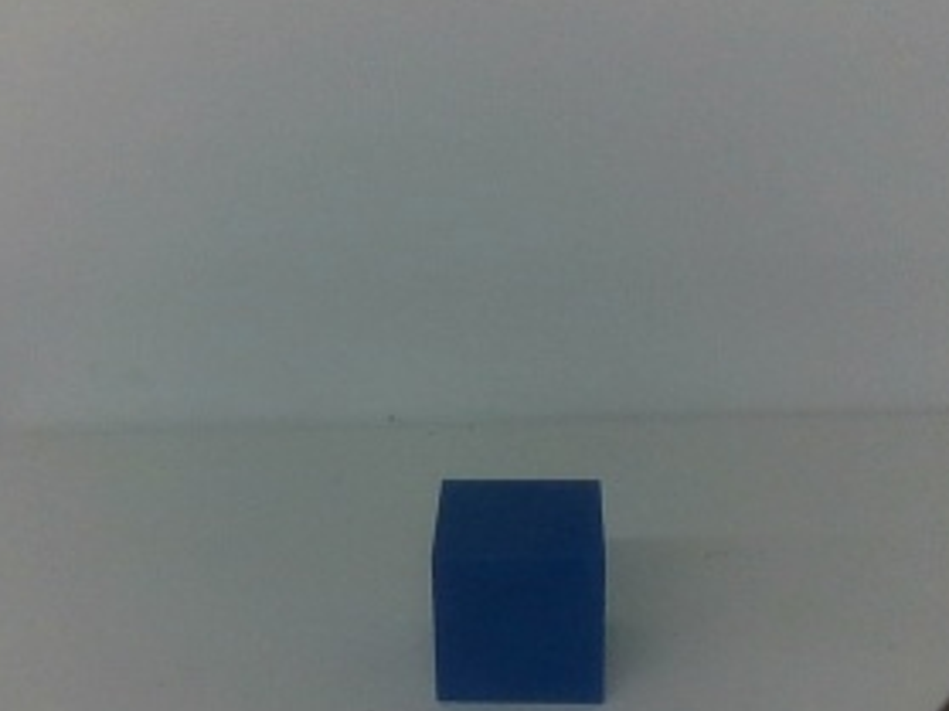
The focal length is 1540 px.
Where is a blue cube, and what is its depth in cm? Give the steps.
Pixel: (525, 590)
Endpoints: (520, 481), (520, 702)
Size in pixels = 702 - 481 = 221 px
Real size ≈ 6.7 cm
Depth = focal length * real size / size in pixels = 1540 * 6.7 / 221 = 46.7 cm
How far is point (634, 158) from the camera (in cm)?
58.4
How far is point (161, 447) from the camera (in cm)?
62.7
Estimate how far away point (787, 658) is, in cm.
47.1
